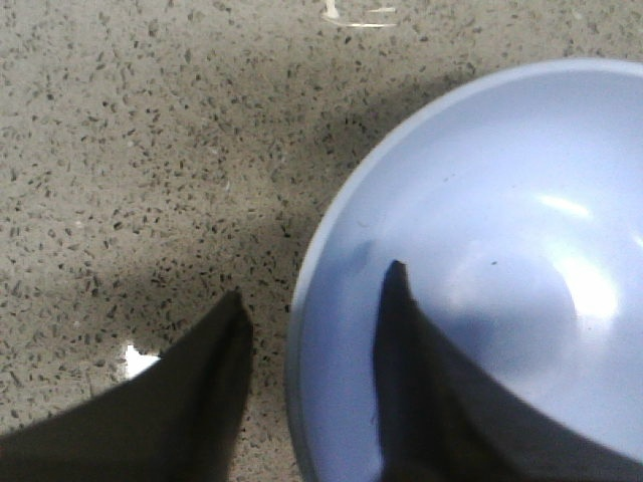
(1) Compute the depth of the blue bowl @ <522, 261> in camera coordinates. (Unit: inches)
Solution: Roughly 6.1 inches.
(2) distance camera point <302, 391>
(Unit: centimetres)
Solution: Roughly 10.7 centimetres.
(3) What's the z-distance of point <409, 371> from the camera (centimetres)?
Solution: Roughly 10.0 centimetres.
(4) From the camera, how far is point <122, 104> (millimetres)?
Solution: Roughly 158 millimetres.
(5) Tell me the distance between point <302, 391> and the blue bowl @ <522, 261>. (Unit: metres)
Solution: Roughly 0.086 metres.
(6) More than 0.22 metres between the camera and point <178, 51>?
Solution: No.
